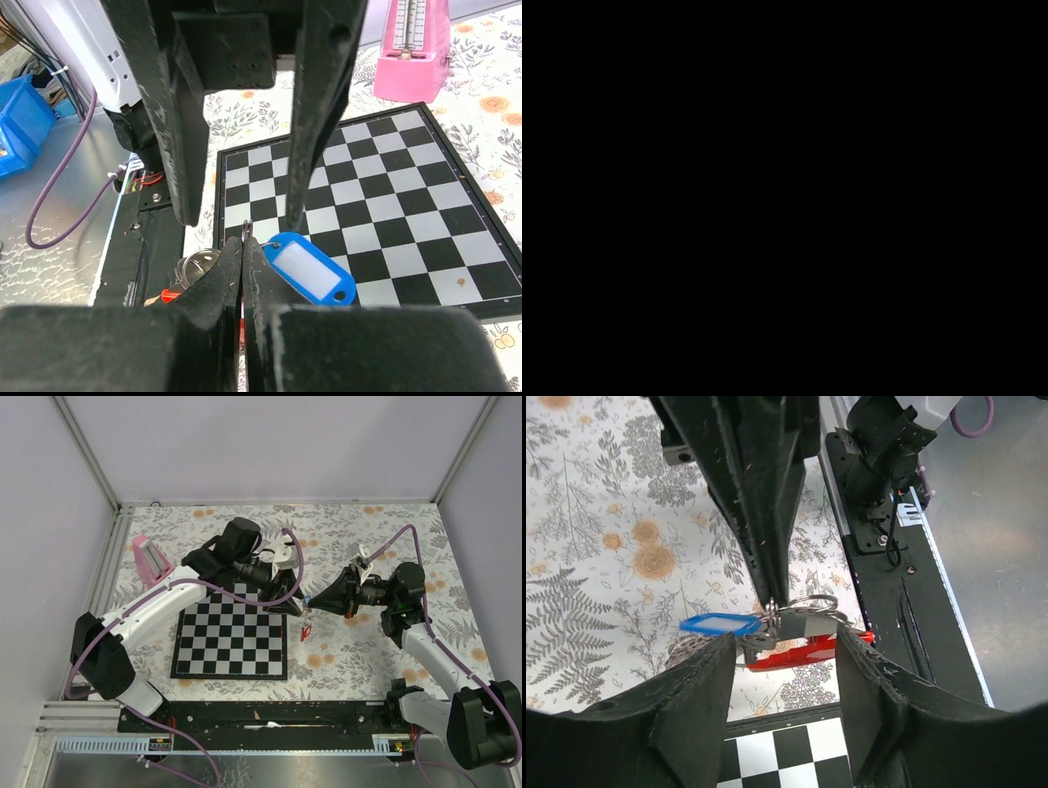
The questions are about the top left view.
Q: How much is the distance from the blue-tagged key seen at [307, 267] to the pink wedge-shaped block seen at [417, 41]?
a) 0.472m
b) 1.661m
c) 0.886m
d) 3.115m
A: a
Q: How far is the blue-tagged key seen at [307, 267] from me, looking through this camera?
a) 0.080m
b) 0.160m
c) 0.640m
d) 0.320m
A: b
Q: As seen in the photo, which lies farther from the camera: the pink wedge-shaped block seen at [417, 41] or the point at [449, 324]?
a) the pink wedge-shaped block seen at [417, 41]
b) the point at [449, 324]
A: a
